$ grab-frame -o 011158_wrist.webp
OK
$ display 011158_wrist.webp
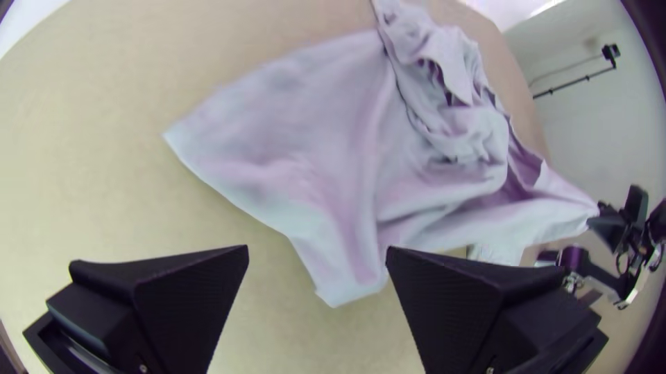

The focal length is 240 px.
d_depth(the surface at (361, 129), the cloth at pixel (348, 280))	1.2 in.
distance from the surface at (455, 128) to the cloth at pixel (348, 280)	7.3 in.
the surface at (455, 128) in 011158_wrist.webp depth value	8.5 in.
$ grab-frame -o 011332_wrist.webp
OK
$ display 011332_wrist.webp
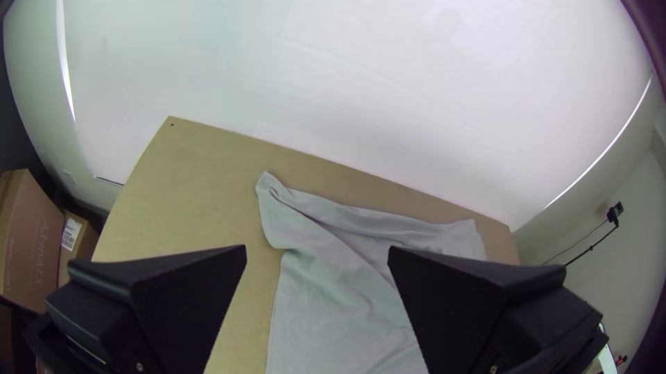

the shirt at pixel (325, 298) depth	14.4 in.
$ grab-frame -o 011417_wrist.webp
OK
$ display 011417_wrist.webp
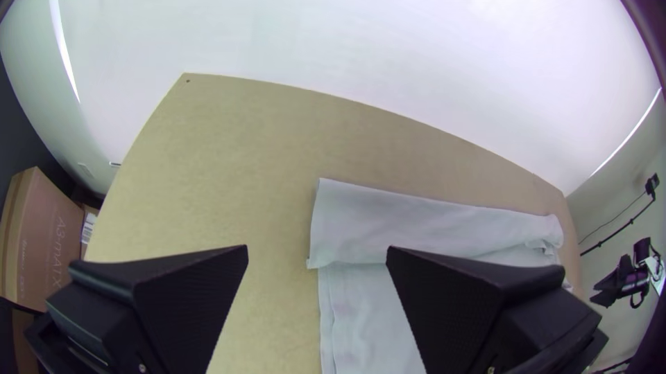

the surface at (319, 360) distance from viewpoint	7.8 in.
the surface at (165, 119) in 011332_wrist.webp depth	17.4 in.
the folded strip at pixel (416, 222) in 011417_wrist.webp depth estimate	12.1 in.
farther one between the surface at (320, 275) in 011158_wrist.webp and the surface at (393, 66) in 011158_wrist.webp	The surface at (393, 66) in 011158_wrist.webp.
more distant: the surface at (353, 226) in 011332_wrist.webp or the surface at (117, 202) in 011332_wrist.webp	The surface at (353, 226) in 011332_wrist.webp.
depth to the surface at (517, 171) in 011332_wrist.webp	22.7 in.
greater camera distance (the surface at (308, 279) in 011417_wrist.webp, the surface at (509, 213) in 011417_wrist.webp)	The surface at (509, 213) in 011417_wrist.webp.
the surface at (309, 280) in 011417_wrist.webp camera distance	9.4 in.
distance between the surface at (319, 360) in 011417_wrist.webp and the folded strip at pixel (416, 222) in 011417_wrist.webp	8.5 in.
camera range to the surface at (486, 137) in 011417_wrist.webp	17.7 in.
